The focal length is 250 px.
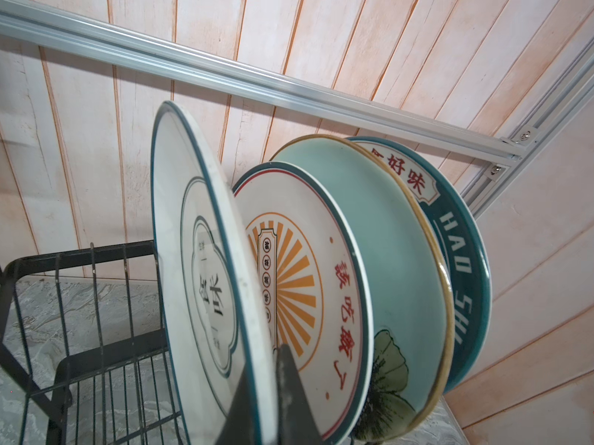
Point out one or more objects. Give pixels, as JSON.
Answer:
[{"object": "green-ringed plate", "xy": [197, 239]}]

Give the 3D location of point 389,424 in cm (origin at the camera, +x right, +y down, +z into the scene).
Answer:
(4.9, 10.3, 14.4)

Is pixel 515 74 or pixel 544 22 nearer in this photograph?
pixel 544 22

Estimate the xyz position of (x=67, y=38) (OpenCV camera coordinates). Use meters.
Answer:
(-0.232, -0.175, 0.221)

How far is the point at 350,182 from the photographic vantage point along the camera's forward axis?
0.154 metres

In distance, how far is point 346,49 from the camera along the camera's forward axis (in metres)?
0.340

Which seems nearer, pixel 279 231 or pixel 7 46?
pixel 279 231

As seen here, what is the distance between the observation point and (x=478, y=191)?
523 mm

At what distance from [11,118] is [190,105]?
22.5 centimetres

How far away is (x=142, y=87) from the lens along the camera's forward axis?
0.973 ft

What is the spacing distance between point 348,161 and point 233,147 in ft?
0.871

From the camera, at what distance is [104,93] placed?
11.33 inches

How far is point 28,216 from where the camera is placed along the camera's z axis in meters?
0.342

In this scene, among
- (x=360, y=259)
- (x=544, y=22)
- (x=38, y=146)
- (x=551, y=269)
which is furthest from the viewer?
(x=551, y=269)

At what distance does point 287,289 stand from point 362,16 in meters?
0.335

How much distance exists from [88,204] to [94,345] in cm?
20.6

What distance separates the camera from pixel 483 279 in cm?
14.8

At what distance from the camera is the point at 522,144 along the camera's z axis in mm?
456
